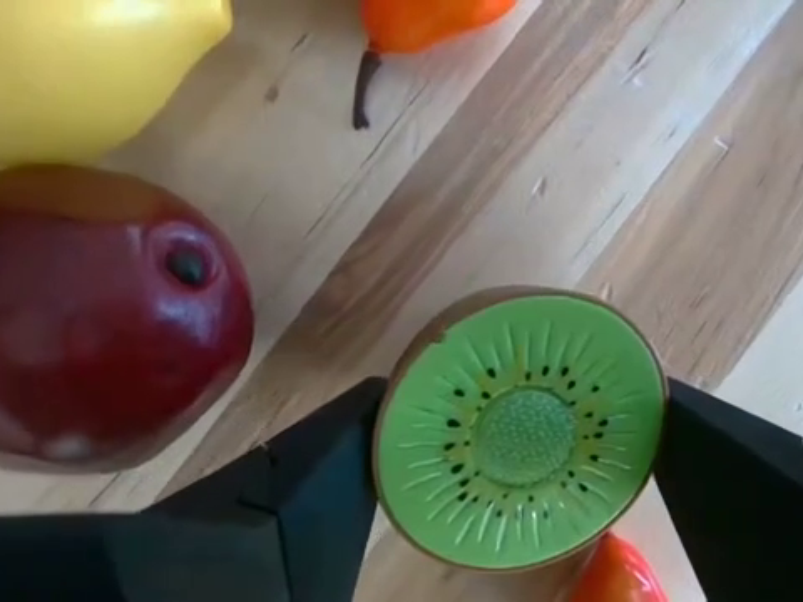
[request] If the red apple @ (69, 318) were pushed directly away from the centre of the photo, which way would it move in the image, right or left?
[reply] Left
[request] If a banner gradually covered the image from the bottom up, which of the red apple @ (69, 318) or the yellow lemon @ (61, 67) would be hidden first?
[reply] The red apple
